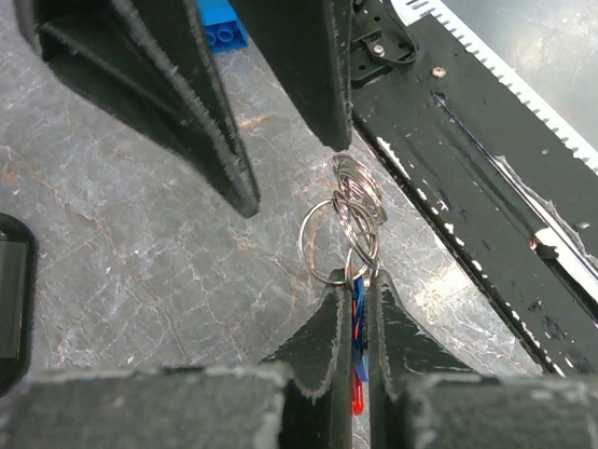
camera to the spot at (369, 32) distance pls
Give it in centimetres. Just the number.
40.0
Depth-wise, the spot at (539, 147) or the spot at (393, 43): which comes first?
spot at (539, 147)
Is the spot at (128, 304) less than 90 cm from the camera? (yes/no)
Yes
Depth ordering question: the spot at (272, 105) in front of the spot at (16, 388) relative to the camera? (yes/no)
No
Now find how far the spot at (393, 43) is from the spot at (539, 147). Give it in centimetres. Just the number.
15.2
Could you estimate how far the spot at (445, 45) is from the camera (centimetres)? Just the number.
38.4
